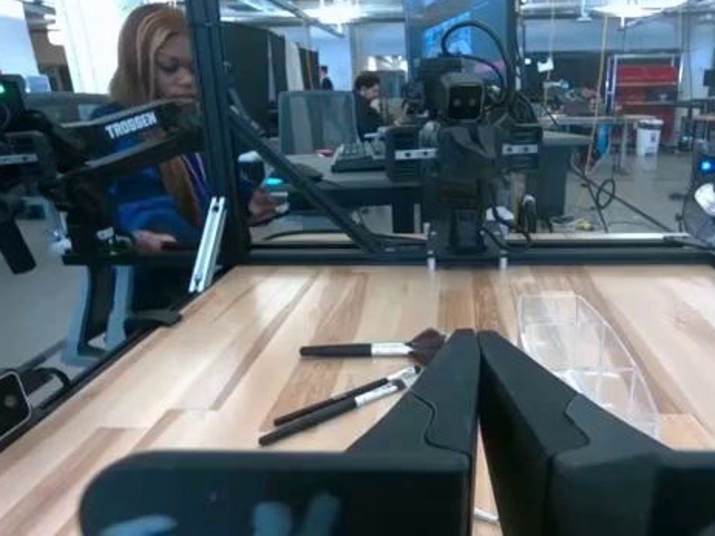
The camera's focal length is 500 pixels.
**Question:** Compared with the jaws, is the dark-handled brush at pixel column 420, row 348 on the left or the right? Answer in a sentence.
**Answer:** The dark-handled brush at pixel column 420, row 348 is positioned to the gripper's left.

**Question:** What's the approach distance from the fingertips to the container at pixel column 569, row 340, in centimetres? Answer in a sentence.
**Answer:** The axial distance from the jaws to the container at pixel column 569, row 340 is 36.4 cm.

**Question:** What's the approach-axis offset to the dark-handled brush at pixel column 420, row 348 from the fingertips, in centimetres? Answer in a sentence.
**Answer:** Along the gripper's pointing direction, the dark-handled brush at pixel column 420, row 348 lies ahead of the fingertips by 34.8 cm.

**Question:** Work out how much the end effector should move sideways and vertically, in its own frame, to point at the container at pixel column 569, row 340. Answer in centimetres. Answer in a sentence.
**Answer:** Aligning the claw with the container at pixel column 569, row 340 in the gripper frame takes 13.6 cm right and 20.6 cm down.

